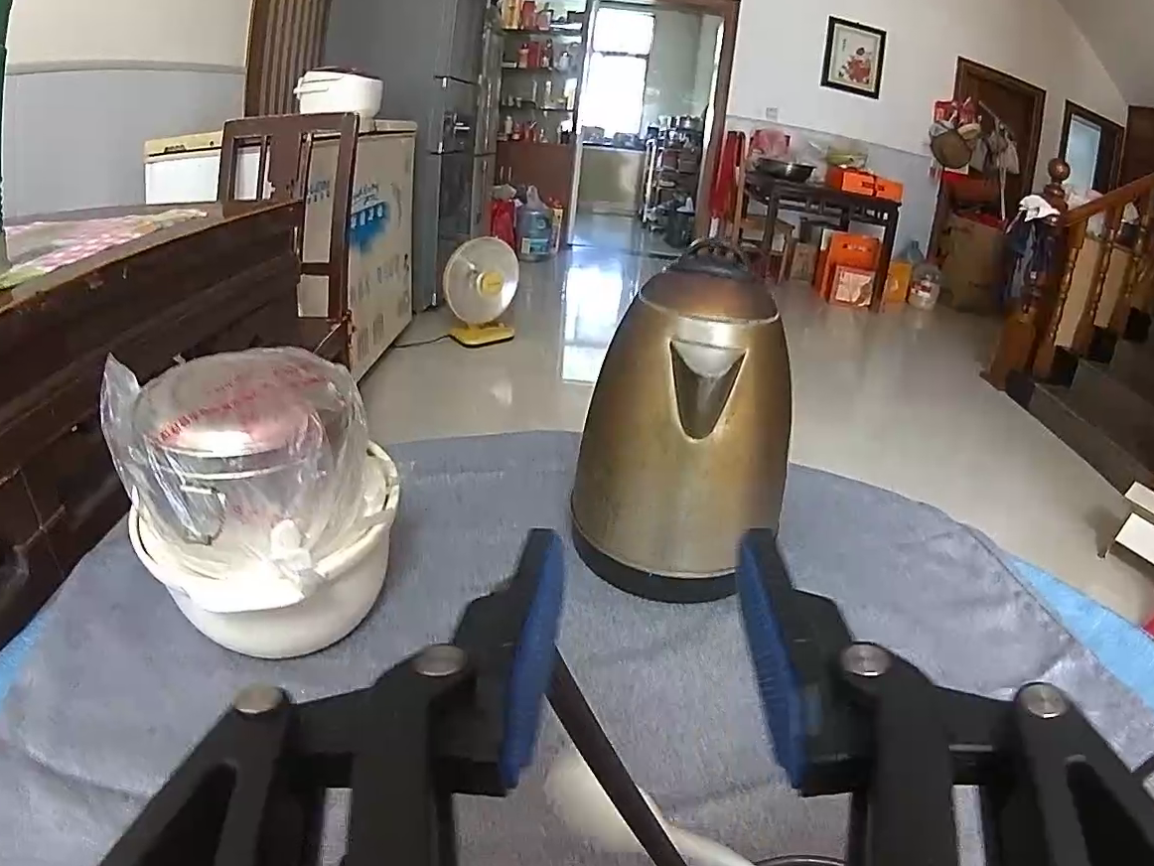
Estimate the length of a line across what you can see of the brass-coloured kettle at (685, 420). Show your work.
Physical span ≈ 13.2 cm
Endpoints: (591, 403), (789, 439)
Span in pixels = √((789 - 591)² + (439 - 403)²) = 201 px
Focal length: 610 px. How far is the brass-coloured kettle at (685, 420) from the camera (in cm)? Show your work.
Depth = focal length × physical span / span in pixels = 610 × 13.2 / 201 = 40.1 cm
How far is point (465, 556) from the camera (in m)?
0.414
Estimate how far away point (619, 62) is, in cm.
403.0
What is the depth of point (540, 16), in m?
3.681
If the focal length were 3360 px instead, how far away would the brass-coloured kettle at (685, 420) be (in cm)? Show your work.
Depth = focal length × physical span / span in pixels = 3360 × 13.2 / 201 = 220.7 cm
